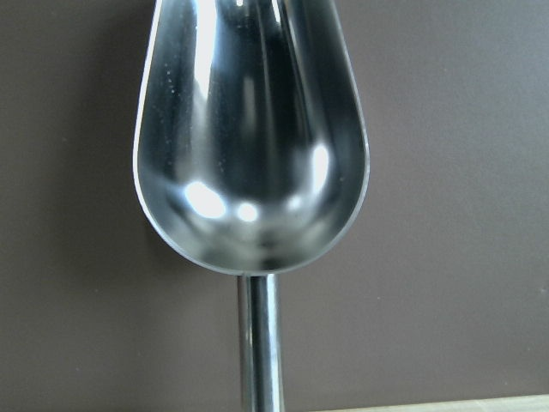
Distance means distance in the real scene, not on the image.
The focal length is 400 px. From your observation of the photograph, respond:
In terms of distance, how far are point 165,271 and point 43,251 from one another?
6.4 cm

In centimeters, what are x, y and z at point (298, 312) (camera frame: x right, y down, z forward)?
(1.3, 6.1, 22.2)

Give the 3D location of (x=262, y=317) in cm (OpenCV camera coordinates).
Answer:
(-0.6, 4.9, 17.3)

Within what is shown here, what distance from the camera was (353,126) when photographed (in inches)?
6.49

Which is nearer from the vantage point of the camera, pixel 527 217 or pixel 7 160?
pixel 7 160

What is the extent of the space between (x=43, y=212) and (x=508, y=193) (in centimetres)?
25.1

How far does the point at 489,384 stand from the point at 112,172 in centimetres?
24.7

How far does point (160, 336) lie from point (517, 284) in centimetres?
20.5

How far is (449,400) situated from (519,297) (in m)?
0.073

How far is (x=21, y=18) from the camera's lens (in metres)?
0.193

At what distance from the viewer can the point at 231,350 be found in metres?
0.223

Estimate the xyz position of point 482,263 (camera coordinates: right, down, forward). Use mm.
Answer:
(118, 34, 225)

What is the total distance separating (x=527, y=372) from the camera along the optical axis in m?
0.236

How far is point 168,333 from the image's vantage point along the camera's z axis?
219mm

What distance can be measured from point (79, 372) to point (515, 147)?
0.888 feet

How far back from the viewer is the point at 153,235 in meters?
0.211

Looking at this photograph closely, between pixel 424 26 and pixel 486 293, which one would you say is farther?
pixel 486 293

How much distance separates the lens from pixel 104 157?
0.204 m

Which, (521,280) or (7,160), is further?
(521,280)

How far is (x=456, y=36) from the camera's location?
8.15 inches

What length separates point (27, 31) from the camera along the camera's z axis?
194 millimetres
